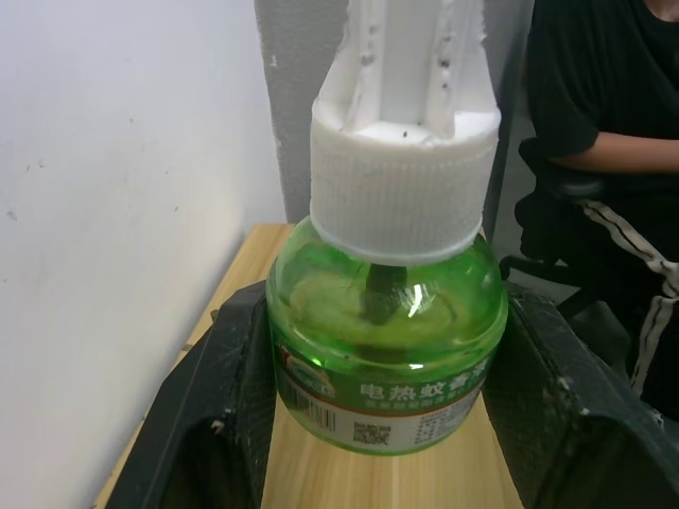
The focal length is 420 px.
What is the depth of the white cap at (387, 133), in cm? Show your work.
Physical size ≈ 2.6 cm
Edges: (312, 133), (497, 133)
Size in the image = 497 − 312 = 185 px
Distance from the camera = focal length × physical size ÷ size in the image = 420 × 2.6 ÷ 185 = 5.9 cm
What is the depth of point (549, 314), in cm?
7.1
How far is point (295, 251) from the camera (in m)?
0.07
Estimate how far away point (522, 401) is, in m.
0.07
